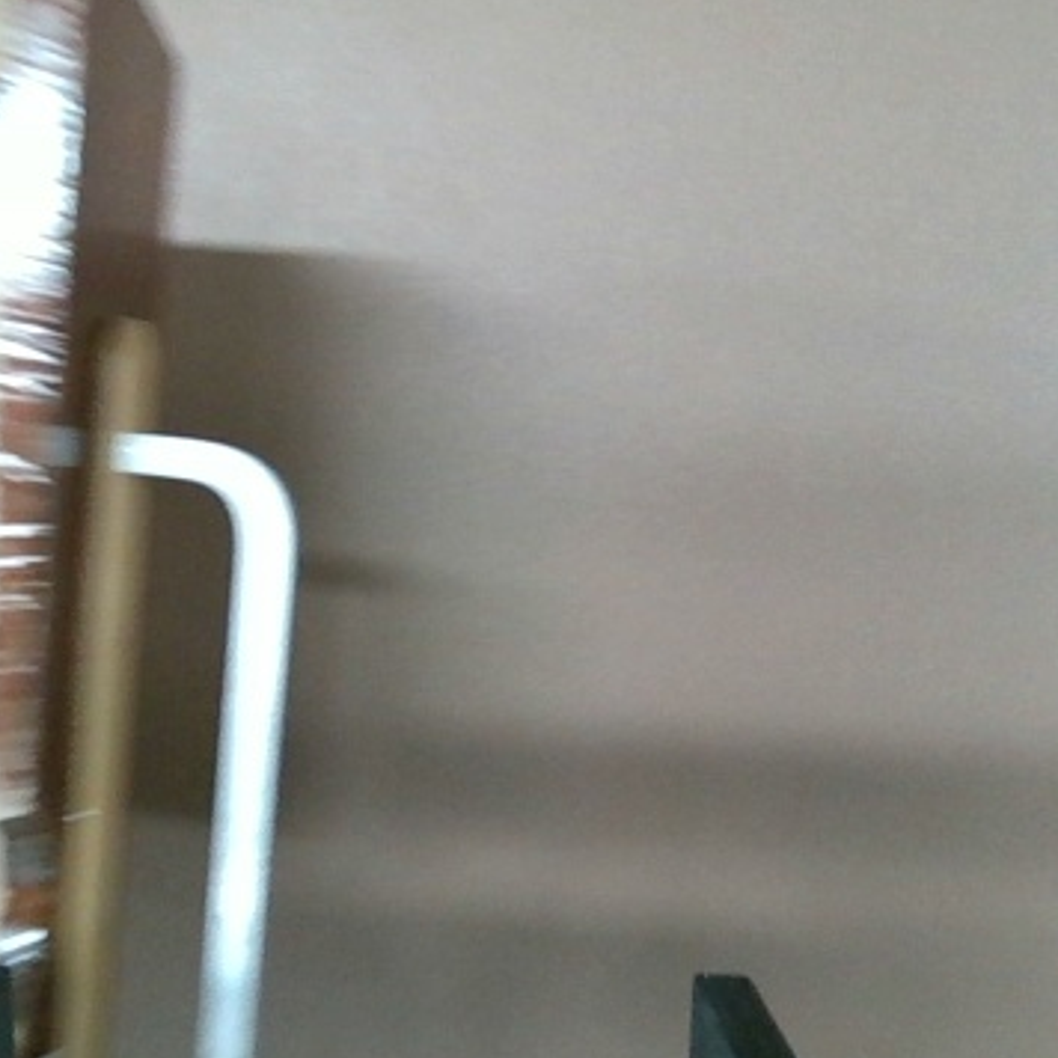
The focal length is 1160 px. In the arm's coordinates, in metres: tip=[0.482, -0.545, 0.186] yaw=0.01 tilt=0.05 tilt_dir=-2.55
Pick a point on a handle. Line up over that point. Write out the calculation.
Handle: pixel (257, 503)
Going straight down, the gripper lands at: (423, 688)
Error right in the image ≈ -0.023 m
Error up in the image ≈ 0.067 m
Image right, in the arm's axes = (cos(yaw), sin(yaw)) = (cos(0.01), sin(0.01)) = (1.000, 0.010)
Image up, in the arm's axes = (-sin(yaw), cos(yaw)) = (-0.010, 1.000)
Move = error right × image right + error up × image up = -0.023 × (1.000, 0.010) + 0.067 × (-0.010, 1.000) = (-0.024, 0.067) m
Target = tip + move = (0.482, -0.545) + (-0.024, 0.067) = (0.458, -0.478) m
Length of the move = √((-0.024)² + 0.067²) = 0.071 m
Already lined up (within 0.02 m)? 0.071 ≥ 0.02, so no
